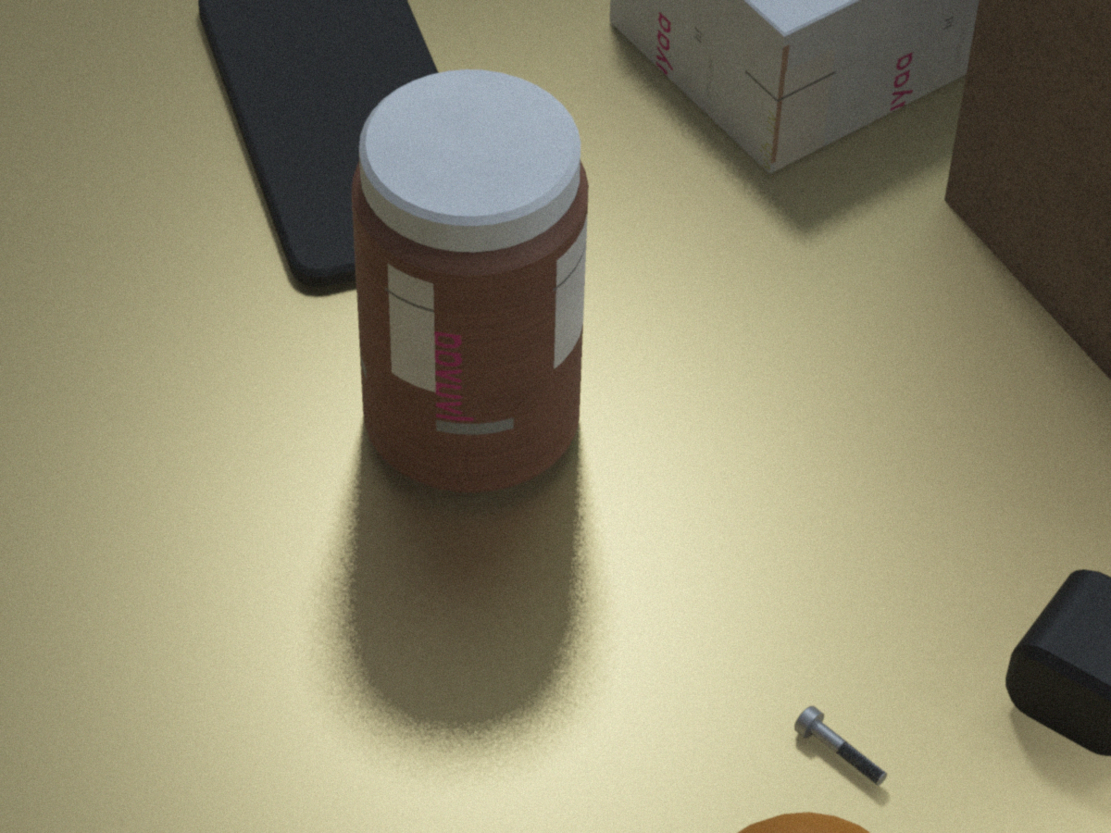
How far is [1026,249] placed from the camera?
0.983 meters

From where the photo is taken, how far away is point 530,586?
35.71 inches

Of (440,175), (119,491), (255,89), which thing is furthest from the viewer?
(255,89)

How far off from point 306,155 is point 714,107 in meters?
0.148

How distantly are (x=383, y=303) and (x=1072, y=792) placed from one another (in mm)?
254

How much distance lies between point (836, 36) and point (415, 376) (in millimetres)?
214

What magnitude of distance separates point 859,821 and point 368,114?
33.0 centimetres

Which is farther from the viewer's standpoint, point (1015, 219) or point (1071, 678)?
point (1015, 219)

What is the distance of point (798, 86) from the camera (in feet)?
3.283

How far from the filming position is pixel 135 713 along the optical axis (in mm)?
873

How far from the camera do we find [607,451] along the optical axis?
0.943 meters

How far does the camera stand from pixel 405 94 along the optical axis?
865 mm

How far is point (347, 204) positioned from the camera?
3.288 feet

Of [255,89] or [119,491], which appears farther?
[255,89]

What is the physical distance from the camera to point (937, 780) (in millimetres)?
863

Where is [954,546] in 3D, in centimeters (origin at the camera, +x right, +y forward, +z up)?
(12.8, 92.0, -4.2)

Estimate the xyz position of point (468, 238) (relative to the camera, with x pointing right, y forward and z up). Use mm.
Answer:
(-25, 837, 52)
